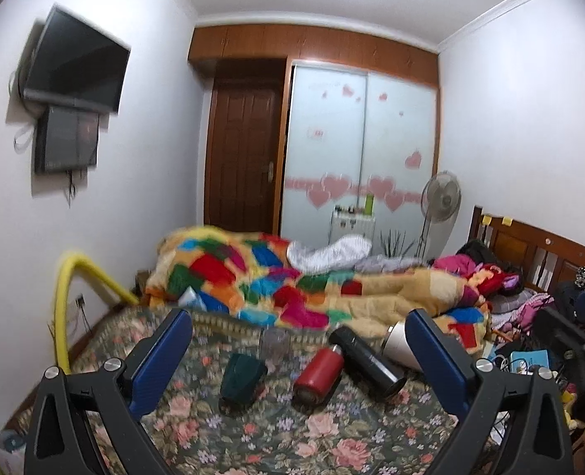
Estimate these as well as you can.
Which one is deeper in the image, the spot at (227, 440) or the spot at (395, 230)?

the spot at (395, 230)

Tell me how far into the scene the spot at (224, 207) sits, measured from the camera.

about 290 cm

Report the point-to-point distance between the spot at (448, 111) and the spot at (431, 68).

about 55 cm

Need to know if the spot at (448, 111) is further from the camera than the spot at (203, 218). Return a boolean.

false

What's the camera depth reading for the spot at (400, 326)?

about 47 cm

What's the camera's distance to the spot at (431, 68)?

about 188 cm

